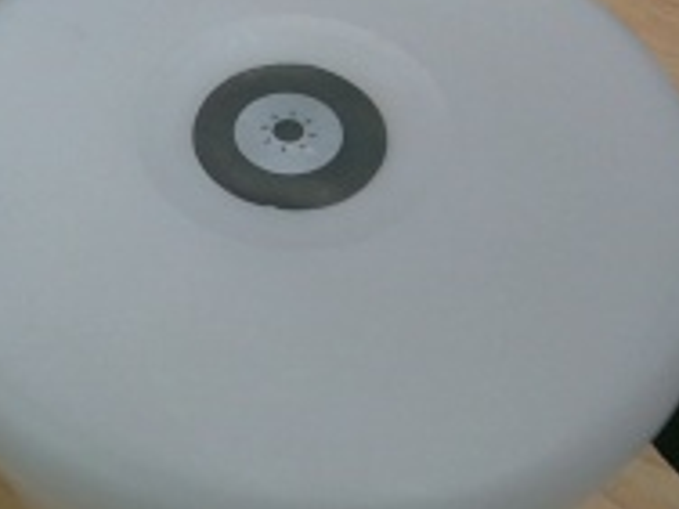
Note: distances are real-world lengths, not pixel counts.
[INFO] the spot at x=594, y=117 to the spot at x=391, y=92 straight line: 0.018 meters
[INFO] farther one between the spot at x=626, y=19 and the spot at x=554, y=453: The spot at x=626, y=19
[INFO] the spot at x=637, y=9 observed depth: 0.276 meters
